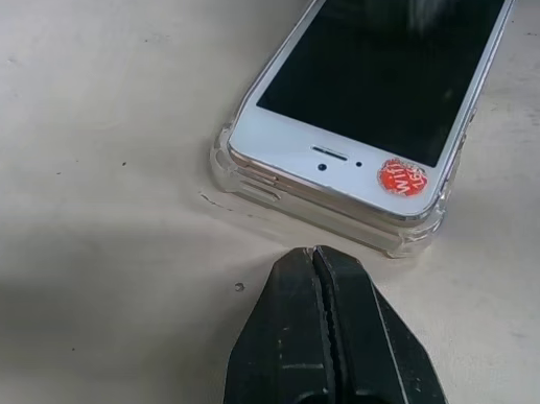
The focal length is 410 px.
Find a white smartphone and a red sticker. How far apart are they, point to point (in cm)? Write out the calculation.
White smartphone: at (357, 113), depth ≈ 11.1 cm
Red sticker: at (403, 179), depth ≈ 10.1 cm
Difference across the image ≈ 2.1 cm
Depth difference = 11.1 − 10.1 = 1.0 cm
Total distance = √(difference across the image² + depth difference²) = √(2.1² + 1.0²) = 2.3 cm
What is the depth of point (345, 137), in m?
0.11
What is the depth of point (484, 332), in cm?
9.5
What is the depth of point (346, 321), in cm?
6.7
